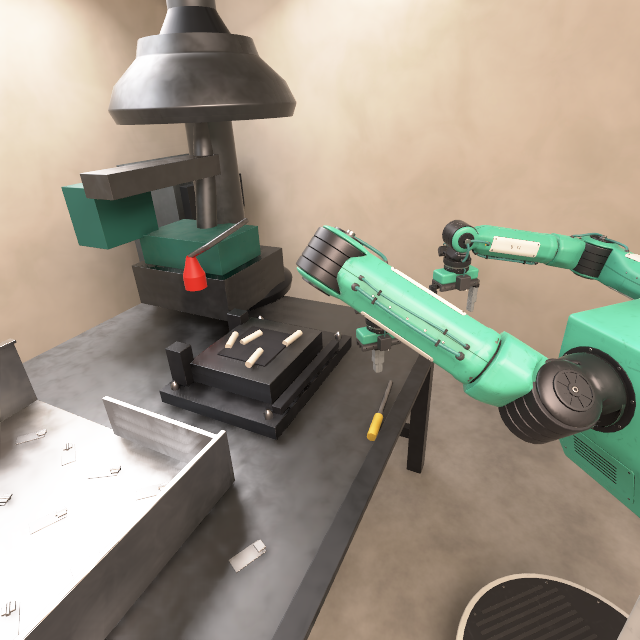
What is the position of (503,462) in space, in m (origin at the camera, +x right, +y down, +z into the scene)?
(0.896, 0.696, 2.064)

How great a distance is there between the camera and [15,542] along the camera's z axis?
35.23 inches

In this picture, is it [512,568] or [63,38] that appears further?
[63,38]

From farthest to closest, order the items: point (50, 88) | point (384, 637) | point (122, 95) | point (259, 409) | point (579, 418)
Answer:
point (50, 88) > point (122, 95) > point (384, 637) > point (259, 409) > point (579, 418)

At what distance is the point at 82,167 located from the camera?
252.0 cm

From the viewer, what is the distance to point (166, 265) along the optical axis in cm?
179.3

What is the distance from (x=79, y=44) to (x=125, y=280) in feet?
4.566

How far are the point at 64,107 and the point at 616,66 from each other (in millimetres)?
2863

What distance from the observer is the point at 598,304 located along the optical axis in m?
2.483

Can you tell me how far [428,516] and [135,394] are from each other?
1.300 meters

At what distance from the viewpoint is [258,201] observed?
3214 mm

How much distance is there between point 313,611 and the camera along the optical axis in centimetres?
74.3

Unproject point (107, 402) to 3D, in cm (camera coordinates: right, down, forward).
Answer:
(-56.4, 21.9, 112.3)

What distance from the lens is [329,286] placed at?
0.675 m

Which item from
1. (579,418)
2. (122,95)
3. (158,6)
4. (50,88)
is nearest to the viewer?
(579,418)

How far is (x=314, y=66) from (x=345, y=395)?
222.4 centimetres

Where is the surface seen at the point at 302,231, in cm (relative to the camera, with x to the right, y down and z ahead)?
(-13.1, -66.1, 315.6)

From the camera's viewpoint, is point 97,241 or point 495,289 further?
point 495,289

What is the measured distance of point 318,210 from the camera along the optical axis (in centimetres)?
302.4

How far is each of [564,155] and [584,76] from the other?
36.4 cm

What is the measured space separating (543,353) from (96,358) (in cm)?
257.1

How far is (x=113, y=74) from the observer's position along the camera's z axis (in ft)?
8.517
